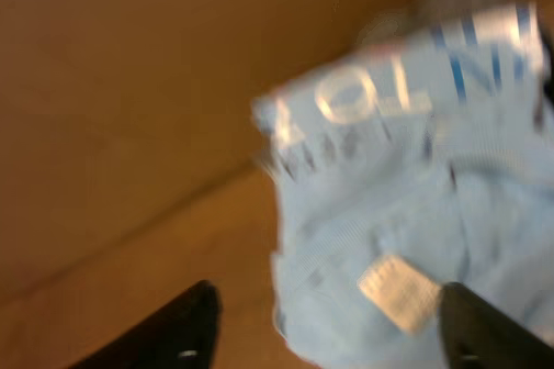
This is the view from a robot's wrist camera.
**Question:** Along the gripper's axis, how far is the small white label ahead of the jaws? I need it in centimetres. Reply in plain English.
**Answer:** Around 8.5 cm forward.

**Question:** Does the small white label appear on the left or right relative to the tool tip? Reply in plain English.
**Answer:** Right.

